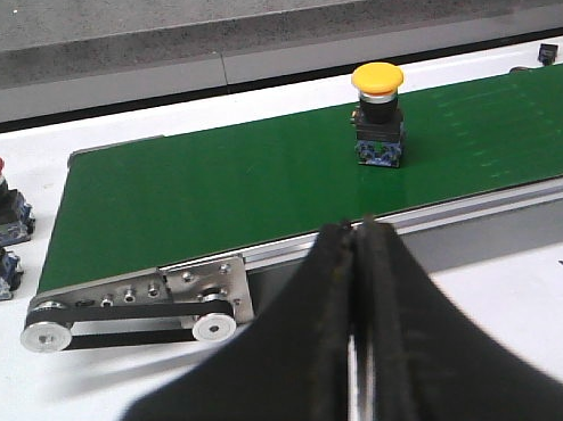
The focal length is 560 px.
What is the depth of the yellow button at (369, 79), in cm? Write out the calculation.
Actual size ≈ 3.6 cm
Opposite edges: (352, 79), (402, 79)
Size in pixels = 402 − 352 = 50 px
Distance from the camera = focal length × actual size ÷ size in pixels = 560 × 3.6 ÷ 50 = 40.3 cm
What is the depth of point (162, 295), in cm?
36.4
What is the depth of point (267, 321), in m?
0.08
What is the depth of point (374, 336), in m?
0.08
